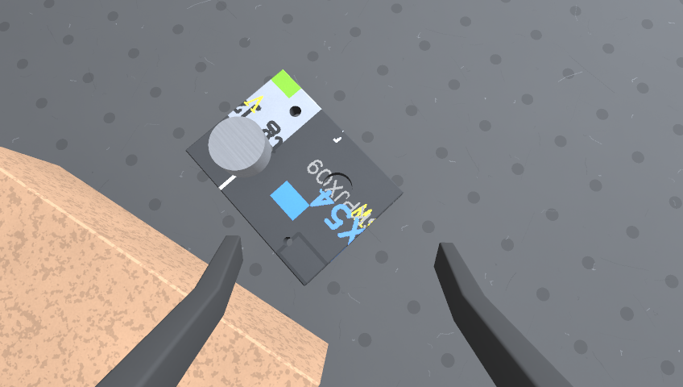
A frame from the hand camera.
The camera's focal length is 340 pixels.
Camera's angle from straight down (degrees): 11
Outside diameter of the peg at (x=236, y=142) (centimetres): 3
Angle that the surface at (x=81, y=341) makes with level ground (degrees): 0
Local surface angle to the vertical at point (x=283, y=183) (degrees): 90
